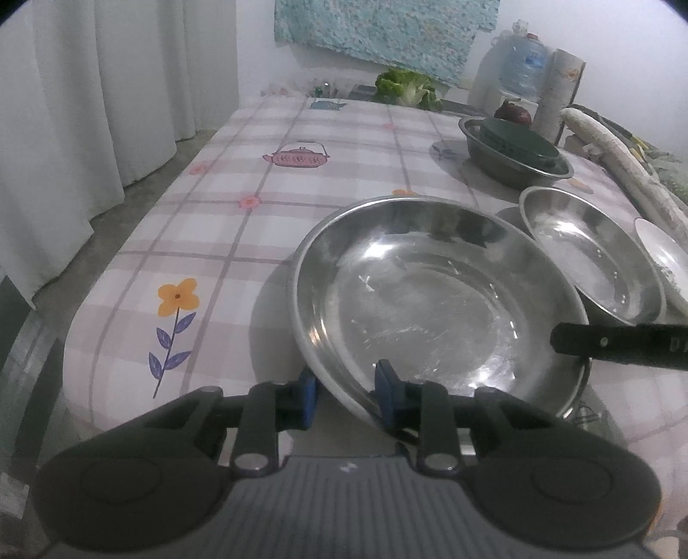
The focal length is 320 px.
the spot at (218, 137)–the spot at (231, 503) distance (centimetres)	45.0
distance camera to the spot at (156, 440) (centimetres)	6.1
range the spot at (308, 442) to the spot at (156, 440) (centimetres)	9.9
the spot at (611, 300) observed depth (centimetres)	24.1
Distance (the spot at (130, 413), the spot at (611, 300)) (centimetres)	40.8
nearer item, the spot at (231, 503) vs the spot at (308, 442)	spot at (231, 503)
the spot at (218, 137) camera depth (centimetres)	38.3
